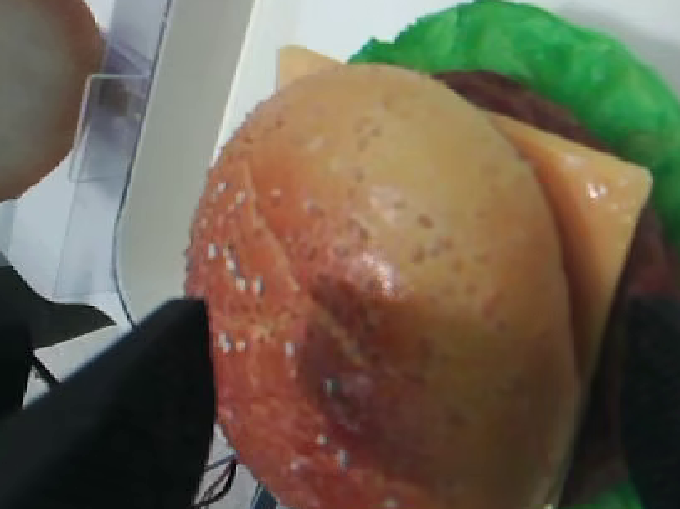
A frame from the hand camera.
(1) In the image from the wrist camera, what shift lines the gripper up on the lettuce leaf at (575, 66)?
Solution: That's 34 millimeters to the right and 28 millimeters up.
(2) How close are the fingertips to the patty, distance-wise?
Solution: Estimated at 54 millimeters.
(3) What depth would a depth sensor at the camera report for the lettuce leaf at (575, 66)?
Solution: 172 millimeters.
